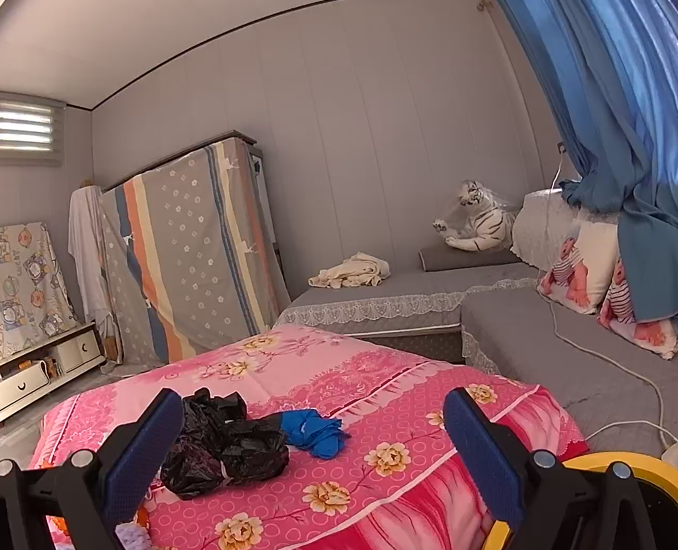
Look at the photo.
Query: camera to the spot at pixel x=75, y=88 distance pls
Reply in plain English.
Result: Depth: 2.15m.
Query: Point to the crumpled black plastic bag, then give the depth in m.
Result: x=223, y=453, 0.27m
